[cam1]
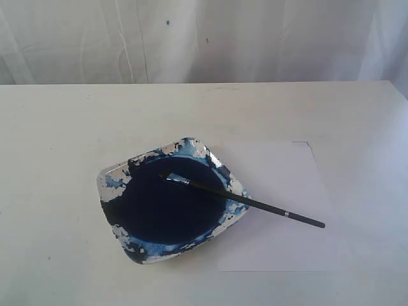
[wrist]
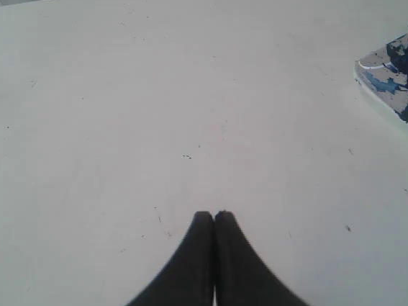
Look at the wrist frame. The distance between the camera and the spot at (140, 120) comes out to 36 cm.
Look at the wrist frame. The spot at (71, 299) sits 24 cm from the camera.
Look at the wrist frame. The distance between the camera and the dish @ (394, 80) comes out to 34 cm.
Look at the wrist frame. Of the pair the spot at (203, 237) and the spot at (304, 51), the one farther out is the spot at (304, 51).
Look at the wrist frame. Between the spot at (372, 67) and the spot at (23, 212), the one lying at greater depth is the spot at (372, 67).
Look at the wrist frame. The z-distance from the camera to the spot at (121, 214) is 28 cm.
